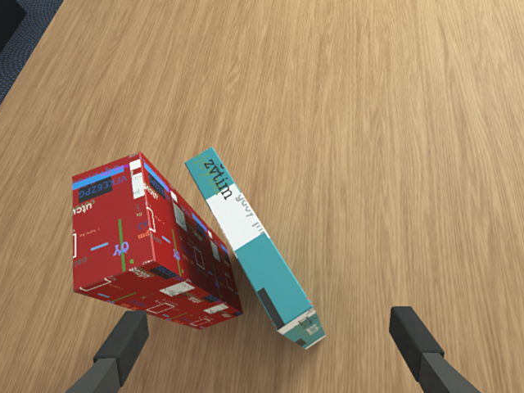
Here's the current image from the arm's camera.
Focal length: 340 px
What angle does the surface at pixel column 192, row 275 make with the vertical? 0 degrees.
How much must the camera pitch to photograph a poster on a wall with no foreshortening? 60 degrees.
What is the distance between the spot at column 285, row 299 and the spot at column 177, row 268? 7 centimeters.
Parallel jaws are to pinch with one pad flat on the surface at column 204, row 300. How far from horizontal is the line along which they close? 0 degrees.
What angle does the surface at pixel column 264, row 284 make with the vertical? 90 degrees.
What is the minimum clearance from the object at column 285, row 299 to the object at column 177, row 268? 2 centimeters.
